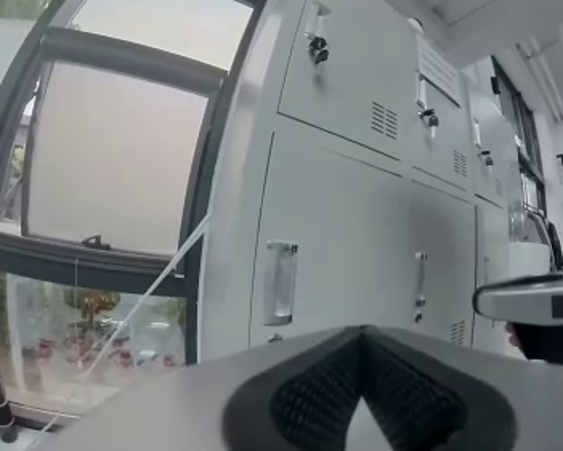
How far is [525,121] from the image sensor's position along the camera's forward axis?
10.310ft

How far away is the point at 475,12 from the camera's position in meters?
0.95

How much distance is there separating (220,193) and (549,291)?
1.724 feet

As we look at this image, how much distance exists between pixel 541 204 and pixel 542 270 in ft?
14.77

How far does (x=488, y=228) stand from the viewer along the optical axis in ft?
1.80

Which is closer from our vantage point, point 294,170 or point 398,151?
point 294,170

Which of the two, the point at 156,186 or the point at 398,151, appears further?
the point at 156,186

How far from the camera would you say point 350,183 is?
370 mm

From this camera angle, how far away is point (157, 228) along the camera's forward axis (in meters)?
1.07

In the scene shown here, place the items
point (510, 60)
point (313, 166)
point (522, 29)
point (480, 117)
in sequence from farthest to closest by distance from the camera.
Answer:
point (510, 60)
point (522, 29)
point (480, 117)
point (313, 166)

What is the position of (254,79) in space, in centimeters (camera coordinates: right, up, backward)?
(-6.2, 26.6, -41.8)

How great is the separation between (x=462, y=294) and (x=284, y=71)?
0.62 meters

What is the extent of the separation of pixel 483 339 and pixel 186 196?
3.761ft

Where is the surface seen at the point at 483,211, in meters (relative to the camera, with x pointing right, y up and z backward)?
(0.579, 0.037, -0.541)

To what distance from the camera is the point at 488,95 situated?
5.250 ft

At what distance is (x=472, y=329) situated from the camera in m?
0.49

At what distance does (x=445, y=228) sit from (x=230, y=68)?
109.8 cm

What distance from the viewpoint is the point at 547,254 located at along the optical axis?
2.349 ft

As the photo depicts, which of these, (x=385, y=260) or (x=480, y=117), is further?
(x=480, y=117)

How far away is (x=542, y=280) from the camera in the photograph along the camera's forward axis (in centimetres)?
13.4

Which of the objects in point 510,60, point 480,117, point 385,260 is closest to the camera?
point 385,260

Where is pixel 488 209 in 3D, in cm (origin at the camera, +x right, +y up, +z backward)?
(61.8, 4.3, -55.7)

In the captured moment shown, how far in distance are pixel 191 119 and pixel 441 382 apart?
3.995ft
